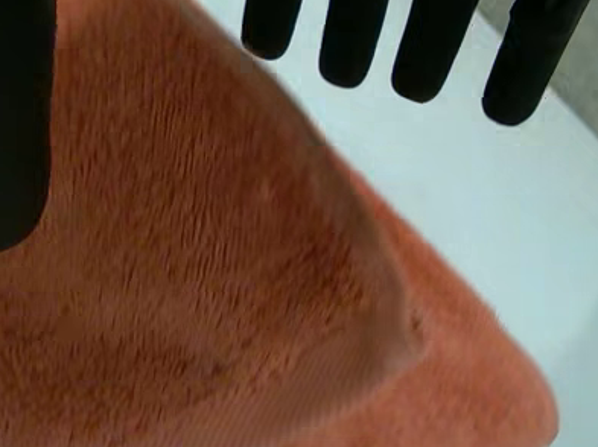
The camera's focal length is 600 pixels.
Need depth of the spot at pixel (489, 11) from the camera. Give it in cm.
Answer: 58.5 centimeters
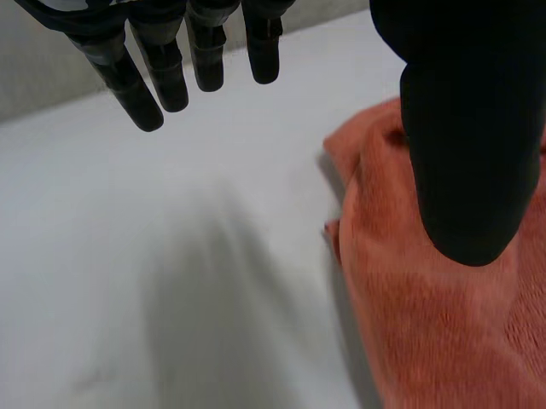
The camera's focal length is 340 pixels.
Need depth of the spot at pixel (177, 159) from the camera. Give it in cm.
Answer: 36.2 centimeters
